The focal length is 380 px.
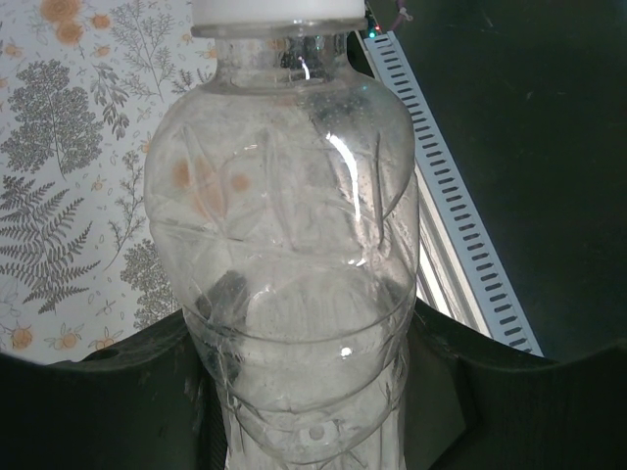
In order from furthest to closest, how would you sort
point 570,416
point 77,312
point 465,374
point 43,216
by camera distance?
point 43,216, point 77,312, point 465,374, point 570,416

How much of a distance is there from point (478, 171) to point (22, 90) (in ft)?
1.709

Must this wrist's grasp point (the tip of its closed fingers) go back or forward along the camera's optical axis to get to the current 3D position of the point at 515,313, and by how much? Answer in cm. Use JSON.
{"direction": "forward", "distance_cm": 22.6}

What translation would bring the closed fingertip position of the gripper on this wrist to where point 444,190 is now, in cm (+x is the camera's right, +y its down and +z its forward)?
(14.4, -6.8, 26.3)

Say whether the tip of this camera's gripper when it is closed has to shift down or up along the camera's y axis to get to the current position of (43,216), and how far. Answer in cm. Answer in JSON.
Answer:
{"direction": "up", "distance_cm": 3.8}

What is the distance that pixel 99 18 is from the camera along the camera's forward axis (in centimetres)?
46.4

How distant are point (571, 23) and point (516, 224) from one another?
0.298m

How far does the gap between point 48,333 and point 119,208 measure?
0.135 meters

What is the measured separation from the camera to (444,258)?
38.9 centimetres

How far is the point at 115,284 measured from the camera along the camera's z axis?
37.0 centimetres

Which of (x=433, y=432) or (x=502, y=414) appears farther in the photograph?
(x=433, y=432)

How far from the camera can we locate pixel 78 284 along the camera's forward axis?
0.369m

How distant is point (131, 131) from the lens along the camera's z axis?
1.377ft

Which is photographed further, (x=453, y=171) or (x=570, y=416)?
(x=453, y=171)

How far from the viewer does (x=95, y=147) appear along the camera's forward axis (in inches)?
16.25

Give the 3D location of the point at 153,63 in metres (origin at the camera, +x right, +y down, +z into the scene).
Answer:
(-0.184, -0.203, 0.448)

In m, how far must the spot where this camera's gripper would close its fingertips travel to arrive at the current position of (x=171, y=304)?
0.260

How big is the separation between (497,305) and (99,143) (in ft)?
1.473

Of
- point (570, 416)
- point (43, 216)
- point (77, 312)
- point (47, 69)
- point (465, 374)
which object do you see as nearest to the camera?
point (570, 416)

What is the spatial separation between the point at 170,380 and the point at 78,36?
1.724 ft

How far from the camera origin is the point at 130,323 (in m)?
0.360

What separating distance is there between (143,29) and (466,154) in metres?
0.410

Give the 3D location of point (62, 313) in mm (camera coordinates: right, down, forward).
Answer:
(-235, 74, 361)

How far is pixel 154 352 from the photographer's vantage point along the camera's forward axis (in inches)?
3.05

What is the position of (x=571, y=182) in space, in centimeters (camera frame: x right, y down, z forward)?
(28.9, -5.9, 41.9)

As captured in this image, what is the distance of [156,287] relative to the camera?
1.216 ft

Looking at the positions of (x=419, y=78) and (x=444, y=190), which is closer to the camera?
(x=444, y=190)
